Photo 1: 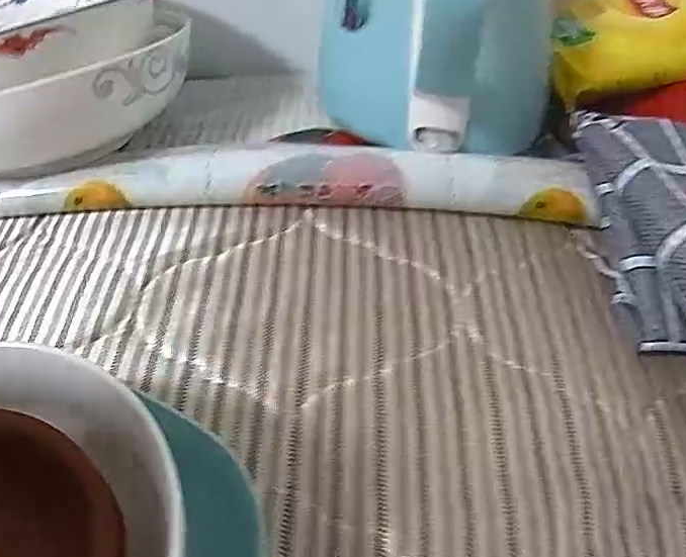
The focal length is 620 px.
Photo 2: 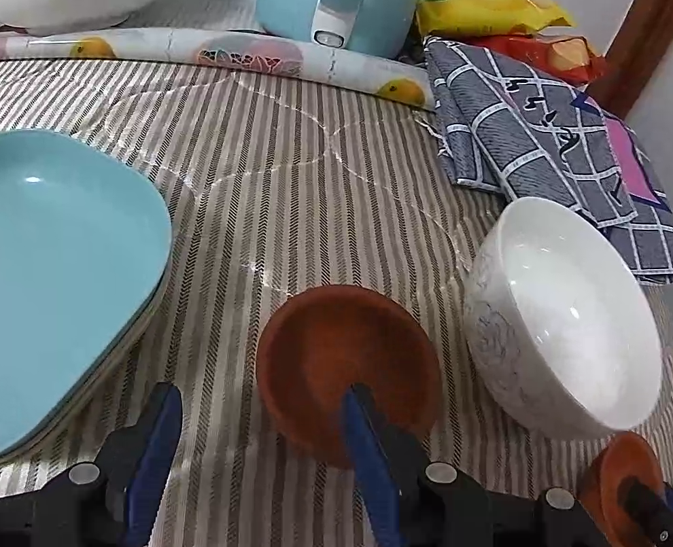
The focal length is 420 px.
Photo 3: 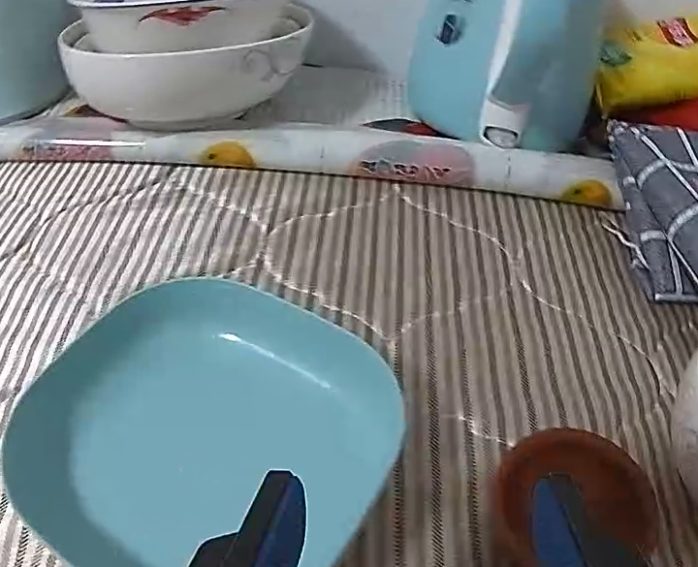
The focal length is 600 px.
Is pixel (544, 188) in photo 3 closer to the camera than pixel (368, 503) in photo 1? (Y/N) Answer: N
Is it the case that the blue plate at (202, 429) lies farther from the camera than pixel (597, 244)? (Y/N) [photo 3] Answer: N
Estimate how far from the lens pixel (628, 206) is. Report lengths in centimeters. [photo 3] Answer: 36.5
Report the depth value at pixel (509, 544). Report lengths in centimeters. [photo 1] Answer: 20.0
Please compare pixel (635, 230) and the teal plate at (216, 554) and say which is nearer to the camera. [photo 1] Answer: teal plate at (216, 554)
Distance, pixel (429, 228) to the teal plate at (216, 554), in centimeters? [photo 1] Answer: 21.9
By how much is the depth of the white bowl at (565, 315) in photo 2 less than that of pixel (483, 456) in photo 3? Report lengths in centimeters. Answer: 3.9
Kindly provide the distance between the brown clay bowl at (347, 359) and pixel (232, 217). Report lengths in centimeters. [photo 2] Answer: 9.4
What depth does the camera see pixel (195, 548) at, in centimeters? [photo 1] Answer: 15.0
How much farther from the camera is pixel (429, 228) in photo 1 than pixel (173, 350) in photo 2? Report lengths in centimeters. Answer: 17.0
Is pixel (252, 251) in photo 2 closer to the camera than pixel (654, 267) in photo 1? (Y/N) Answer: Y
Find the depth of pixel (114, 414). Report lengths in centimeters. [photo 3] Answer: 23.9
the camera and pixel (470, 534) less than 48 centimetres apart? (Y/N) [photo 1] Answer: Y
